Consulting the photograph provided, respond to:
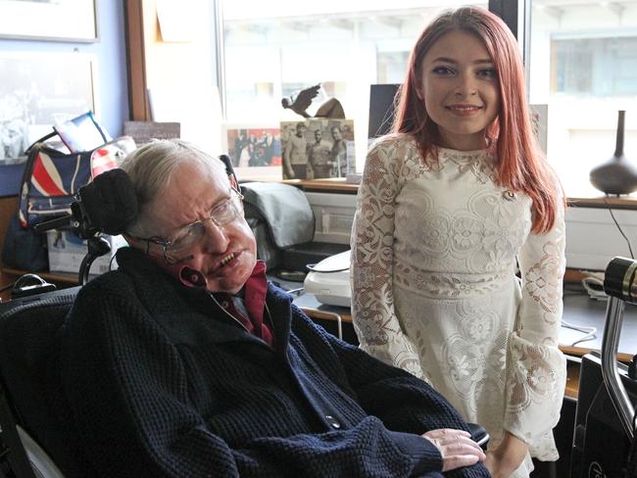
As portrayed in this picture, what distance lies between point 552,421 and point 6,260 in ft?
7.02

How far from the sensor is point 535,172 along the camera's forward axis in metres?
1.64

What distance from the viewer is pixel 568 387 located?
2020 mm

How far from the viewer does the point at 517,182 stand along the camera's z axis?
1616 millimetres

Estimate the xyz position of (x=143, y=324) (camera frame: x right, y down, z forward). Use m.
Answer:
(-0.27, 0.13, 1.26)

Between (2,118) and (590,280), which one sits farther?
(2,118)

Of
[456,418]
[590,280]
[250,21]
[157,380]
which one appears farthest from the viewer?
[250,21]

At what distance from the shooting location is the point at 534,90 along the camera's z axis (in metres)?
2.93

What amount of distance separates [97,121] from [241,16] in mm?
898

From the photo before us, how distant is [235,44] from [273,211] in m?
1.18

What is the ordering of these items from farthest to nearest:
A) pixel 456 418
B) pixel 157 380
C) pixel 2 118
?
pixel 2 118 → pixel 456 418 → pixel 157 380

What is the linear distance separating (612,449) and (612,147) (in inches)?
54.9

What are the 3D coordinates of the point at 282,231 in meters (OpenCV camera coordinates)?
(-0.13, -0.03, 2.88)

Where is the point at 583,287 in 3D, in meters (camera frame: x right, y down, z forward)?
(0.81, 0.15, 2.49)

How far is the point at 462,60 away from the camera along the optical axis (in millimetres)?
1589

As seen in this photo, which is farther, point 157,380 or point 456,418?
point 456,418

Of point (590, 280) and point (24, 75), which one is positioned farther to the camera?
point (24, 75)

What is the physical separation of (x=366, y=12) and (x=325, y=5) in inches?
7.8

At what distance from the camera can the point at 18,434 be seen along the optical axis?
1.29 metres

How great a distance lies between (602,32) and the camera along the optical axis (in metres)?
2.76

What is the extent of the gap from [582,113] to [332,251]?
3.25 feet

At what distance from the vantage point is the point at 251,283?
58.7 inches

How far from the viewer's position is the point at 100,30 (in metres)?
3.32
